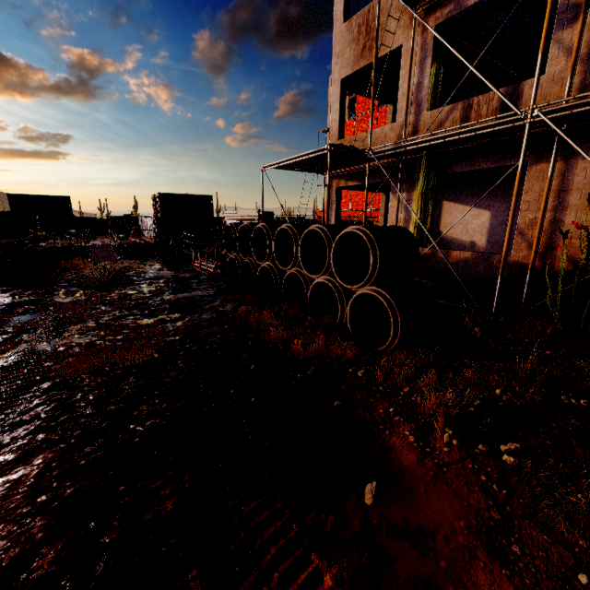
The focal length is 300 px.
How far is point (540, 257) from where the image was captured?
23.0ft

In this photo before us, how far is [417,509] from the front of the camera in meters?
2.57

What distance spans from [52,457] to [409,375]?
174 inches

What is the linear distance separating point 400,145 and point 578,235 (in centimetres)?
452

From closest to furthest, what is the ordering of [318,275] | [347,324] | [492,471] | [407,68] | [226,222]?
[492,471] < [347,324] < [318,275] < [407,68] < [226,222]

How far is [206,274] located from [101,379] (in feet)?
27.7

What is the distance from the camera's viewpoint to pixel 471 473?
281 centimetres

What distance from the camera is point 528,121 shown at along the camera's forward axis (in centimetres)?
548

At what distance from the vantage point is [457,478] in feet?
9.10

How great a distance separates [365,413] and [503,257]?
4726 millimetres

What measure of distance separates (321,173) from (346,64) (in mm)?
3961

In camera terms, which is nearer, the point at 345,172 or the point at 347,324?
the point at 347,324

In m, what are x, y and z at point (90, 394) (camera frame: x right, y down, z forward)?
(-2.89, 1.40, 4.18)

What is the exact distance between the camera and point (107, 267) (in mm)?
14492

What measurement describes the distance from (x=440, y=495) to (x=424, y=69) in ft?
35.4

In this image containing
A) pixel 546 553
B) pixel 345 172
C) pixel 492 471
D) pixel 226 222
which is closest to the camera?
pixel 546 553

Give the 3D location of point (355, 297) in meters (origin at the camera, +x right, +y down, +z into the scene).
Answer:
(1.15, 0.04, 5.63)

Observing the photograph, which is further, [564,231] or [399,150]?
[399,150]

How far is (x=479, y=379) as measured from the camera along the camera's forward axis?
14.2 ft

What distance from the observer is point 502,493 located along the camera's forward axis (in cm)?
260

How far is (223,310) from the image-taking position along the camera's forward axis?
312 inches

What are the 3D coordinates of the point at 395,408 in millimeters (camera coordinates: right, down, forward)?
(1249, 1422, 3684)

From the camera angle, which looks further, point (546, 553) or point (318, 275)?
point (318, 275)
